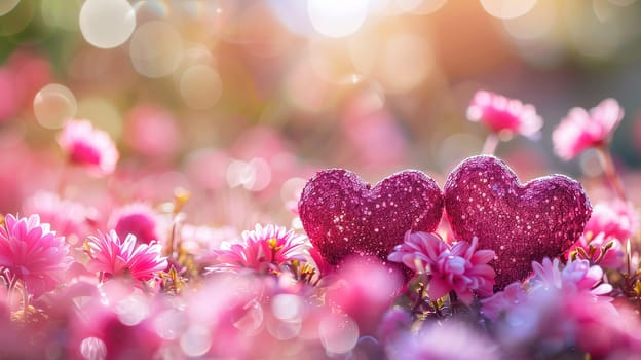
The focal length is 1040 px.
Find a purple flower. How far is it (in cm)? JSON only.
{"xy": [587, 129], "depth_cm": 47.9}
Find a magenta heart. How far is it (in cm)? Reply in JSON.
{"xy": [514, 214], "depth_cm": 36.2}
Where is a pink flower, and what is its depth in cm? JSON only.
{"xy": [448, 264], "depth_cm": 33.2}
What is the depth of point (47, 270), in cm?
33.5
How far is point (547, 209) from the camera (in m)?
0.360
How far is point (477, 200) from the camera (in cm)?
36.3
